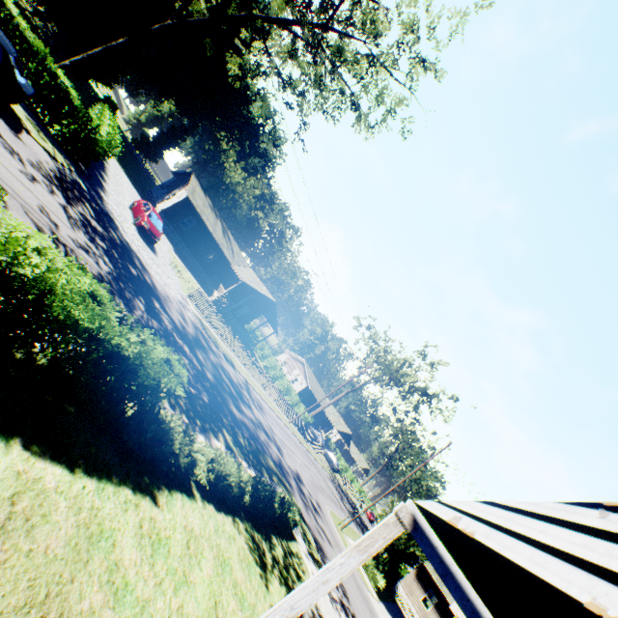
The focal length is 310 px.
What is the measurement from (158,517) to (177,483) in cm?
137

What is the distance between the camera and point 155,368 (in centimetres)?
623

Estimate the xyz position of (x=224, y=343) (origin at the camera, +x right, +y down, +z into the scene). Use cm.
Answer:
(-740, 300, 2706)

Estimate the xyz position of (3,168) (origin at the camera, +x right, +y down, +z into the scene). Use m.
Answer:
(-9.06, -4.16, 9.16)

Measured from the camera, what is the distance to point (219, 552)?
303 inches

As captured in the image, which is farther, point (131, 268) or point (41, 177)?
point (131, 268)

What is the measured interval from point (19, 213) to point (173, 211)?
28.4 meters

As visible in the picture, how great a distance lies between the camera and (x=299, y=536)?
1414cm

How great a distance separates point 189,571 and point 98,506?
2.58 meters

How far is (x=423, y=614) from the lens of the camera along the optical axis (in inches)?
1207

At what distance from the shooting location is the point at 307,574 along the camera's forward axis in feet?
40.3

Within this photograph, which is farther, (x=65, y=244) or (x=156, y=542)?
(x=65, y=244)

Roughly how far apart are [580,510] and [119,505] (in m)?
6.83

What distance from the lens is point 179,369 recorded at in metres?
7.14

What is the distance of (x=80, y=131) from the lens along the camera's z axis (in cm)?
1628

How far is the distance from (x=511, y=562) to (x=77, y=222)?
1526 cm

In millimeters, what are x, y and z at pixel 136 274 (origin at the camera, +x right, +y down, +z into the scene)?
(-8494, -1689, 15227)

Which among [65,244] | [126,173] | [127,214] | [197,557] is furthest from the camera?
[126,173]

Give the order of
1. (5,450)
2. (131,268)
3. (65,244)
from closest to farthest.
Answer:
1. (5,450)
2. (65,244)
3. (131,268)

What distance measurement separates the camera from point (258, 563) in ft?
30.2

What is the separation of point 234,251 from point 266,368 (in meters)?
18.8

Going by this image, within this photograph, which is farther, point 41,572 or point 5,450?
point 5,450

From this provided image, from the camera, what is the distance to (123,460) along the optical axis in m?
6.47
